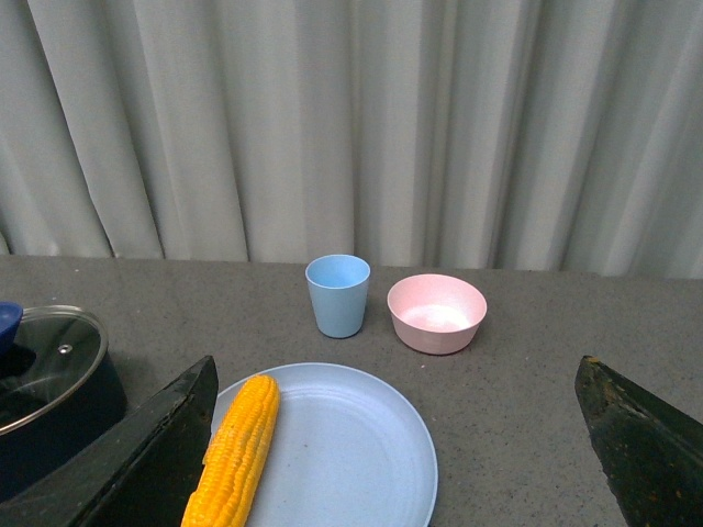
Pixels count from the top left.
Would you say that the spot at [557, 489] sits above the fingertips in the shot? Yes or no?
No
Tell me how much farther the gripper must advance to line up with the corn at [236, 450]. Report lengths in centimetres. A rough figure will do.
15
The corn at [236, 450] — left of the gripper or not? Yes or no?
Yes
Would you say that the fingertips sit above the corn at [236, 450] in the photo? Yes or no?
Yes
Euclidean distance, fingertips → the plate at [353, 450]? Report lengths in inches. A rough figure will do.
13
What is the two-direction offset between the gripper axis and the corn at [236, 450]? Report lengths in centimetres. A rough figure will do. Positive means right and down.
[-10, 23]
